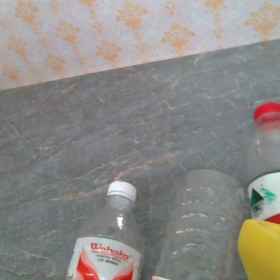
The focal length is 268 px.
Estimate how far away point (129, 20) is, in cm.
50.0
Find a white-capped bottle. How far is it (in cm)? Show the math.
Location: (108, 239)
Edges: (77, 236), (143, 248)
Apparent size = sqrt((143 - 77)**2 + (248 - 236)**2) = 67 px
Actual size ~ 6.5 cm
Distance = focal length * actual size / apparent size = 268 * 6.5 / 67 = 26.0 cm
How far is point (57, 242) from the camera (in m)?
0.33
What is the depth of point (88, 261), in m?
0.23
